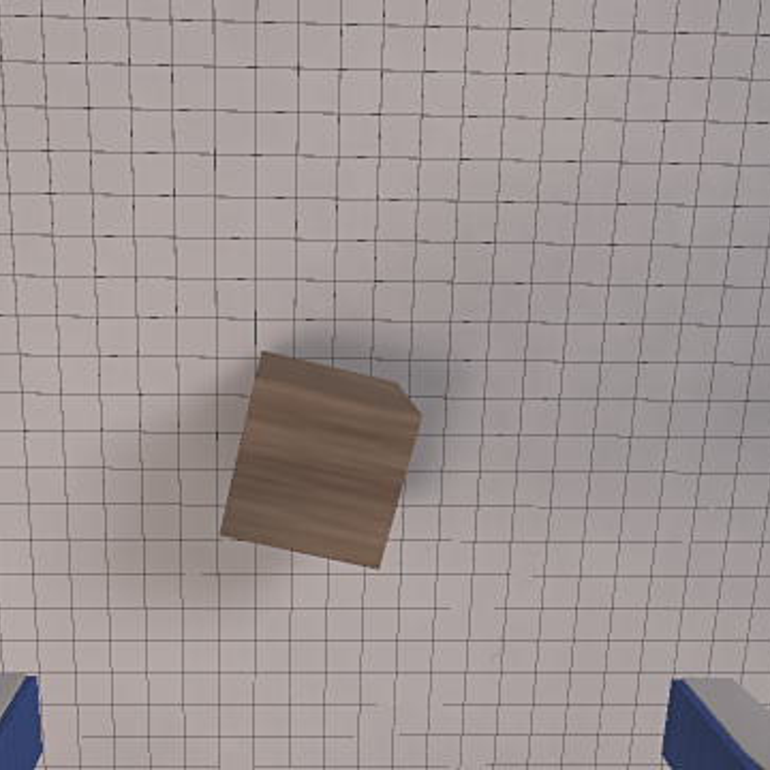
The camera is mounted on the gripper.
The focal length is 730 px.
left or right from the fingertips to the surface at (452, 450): right
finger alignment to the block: left: 0in and up: 1in
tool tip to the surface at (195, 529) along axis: 4in
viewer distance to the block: 7in
